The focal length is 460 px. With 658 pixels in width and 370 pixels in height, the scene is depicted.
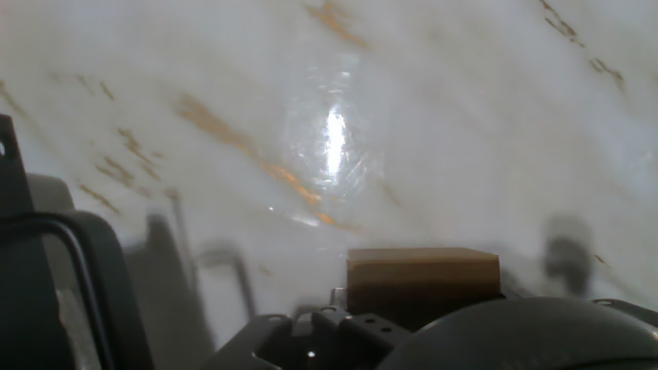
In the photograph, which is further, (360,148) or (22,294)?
(360,148)

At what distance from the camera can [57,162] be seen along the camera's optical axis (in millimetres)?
275

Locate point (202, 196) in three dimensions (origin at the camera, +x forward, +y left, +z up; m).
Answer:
(0.273, 0.079, -0.006)

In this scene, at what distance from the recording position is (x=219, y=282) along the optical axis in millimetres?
271

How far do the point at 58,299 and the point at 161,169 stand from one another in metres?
0.15

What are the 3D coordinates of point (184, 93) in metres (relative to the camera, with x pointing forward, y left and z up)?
(0.276, 0.090, 0.056)

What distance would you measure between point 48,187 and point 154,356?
0.12 meters

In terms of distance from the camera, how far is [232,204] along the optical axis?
27.3 centimetres

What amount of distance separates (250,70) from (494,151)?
15.1cm

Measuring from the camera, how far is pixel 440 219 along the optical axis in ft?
0.89

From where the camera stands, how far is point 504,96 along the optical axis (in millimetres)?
273

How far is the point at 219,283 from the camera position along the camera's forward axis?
27.1 centimetres

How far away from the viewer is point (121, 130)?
276mm

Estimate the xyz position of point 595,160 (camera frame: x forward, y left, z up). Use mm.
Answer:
(271, -151, 15)

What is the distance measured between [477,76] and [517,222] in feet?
0.29

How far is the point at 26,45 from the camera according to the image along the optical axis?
0.28 m

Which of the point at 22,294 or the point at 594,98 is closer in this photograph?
the point at 22,294

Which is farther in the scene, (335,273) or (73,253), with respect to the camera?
(335,273)

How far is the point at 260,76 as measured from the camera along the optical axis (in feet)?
0.91

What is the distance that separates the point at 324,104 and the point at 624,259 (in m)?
0.20

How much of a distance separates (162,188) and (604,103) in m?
0.26
